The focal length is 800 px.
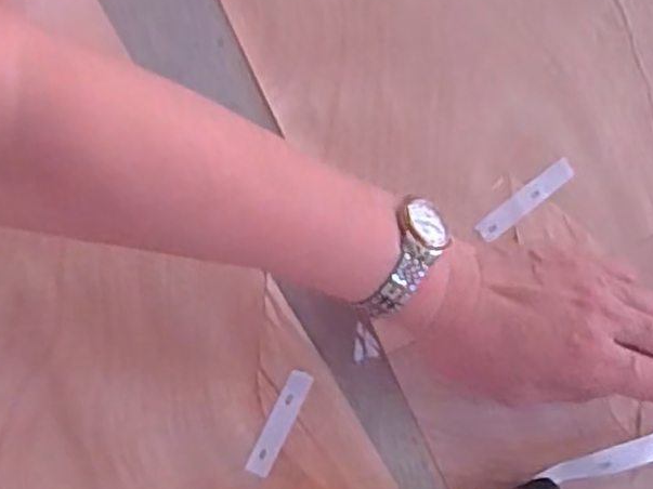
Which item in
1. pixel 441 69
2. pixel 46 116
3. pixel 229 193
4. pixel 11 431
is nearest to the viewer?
pixel 46 116

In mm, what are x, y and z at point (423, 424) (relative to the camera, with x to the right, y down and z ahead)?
(54, 101, 448)

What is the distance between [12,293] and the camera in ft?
1.426

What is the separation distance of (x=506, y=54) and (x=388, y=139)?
0.292 ft

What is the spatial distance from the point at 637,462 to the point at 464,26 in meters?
0.265

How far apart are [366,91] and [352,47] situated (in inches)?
1.16

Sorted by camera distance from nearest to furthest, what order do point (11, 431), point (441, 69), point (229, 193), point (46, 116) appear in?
1. point (46, 116)
2. point (229, 193)
3. point (11, 431)
4. point (441, 69)

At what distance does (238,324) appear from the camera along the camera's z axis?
0.444 meters

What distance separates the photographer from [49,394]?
432 millimetres

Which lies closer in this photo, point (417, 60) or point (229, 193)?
point (229, 193)

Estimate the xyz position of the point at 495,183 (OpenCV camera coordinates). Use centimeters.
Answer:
(9.8, -3.6, 47.2)

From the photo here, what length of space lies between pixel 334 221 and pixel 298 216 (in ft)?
0.059

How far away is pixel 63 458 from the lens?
1.401 ft

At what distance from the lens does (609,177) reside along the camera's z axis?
0.479 meters

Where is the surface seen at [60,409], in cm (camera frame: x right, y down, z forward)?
(-14.8, 9.2, 43.1)

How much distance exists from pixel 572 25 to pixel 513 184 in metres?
0.107

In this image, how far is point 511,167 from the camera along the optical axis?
0.476 meters

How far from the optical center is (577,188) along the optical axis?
477 mm

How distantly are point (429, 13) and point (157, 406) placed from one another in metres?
0.280

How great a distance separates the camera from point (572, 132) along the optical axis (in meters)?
0.482

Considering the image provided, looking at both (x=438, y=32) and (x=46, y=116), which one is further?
(x=438, y=32)

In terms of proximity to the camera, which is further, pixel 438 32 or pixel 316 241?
pixel 438 32

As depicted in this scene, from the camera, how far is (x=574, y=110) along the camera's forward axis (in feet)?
1.584
